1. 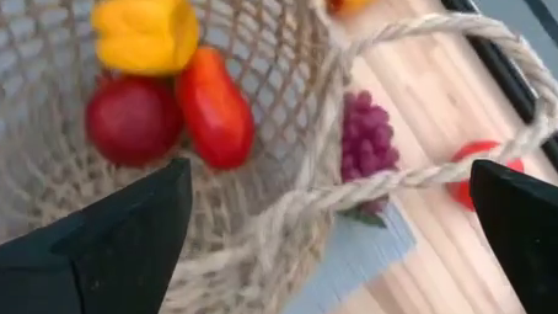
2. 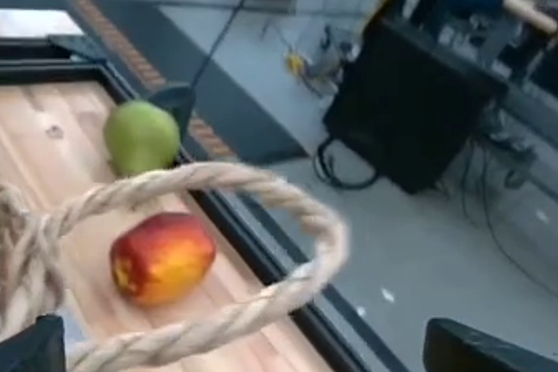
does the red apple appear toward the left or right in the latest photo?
left
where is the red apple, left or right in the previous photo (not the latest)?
left
